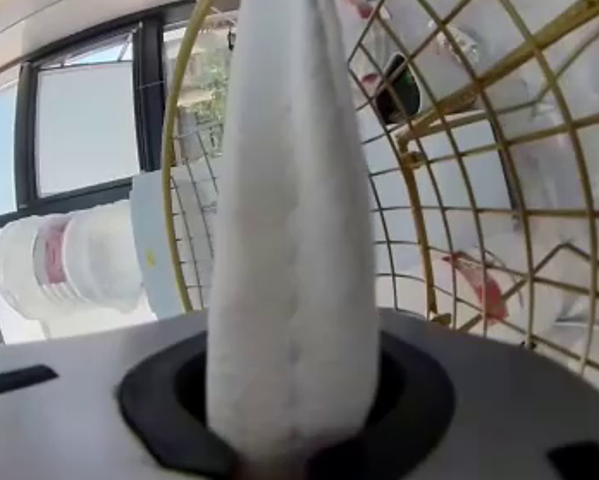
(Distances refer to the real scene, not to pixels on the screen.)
Q1. The spot at (154, 300) from the spot at (114, 38), distance?
A1. It's about 1352 millimeters.

Q2. Of the spot at (114, 38) and the spot at (140, 205), which has the smaller depth?
A2. The spot at (140, 205) is nearer the lens.

Q3. The spot at (178, 217) is how far from the camera?
A3. Maybe 379 millimeters.

Q4. How far off is the spot at (154, 300) from whoever took this picture?
A4. Estimated at 460 millimeters.

Q5. How far back from the lens is the spot at (169, 33)?
A5. Approximately 998 millimeters.

Q6. Tell me the distance from the viewpoint to the spot at (116, 110).
A6. About 1021 millimeters from the camera.

Q7. Estimate the real-world distance between the spot at (74, 110) and the spot at (140, 205).
A7. About 1178 millimeters, straight-line.

